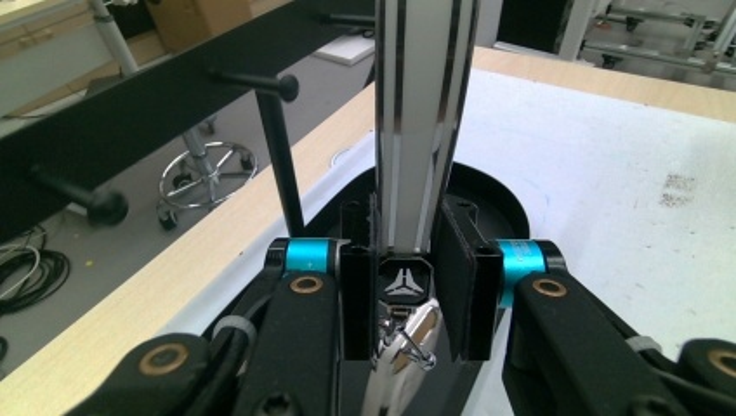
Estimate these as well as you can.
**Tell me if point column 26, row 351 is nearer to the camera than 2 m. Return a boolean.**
True

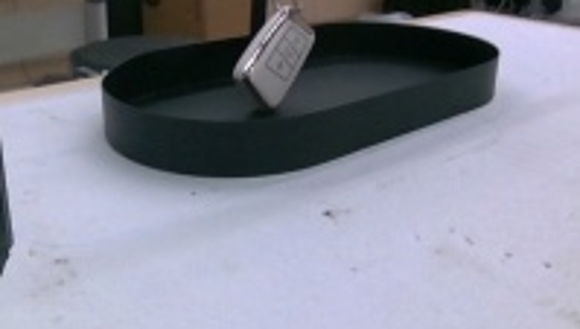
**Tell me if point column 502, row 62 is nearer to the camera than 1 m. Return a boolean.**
True

